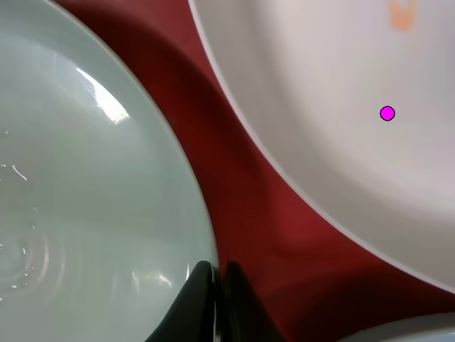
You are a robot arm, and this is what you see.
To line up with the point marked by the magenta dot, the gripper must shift right.
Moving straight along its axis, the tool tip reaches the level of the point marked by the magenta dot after 0.016 m.
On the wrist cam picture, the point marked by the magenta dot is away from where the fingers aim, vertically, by 0.043 m up.
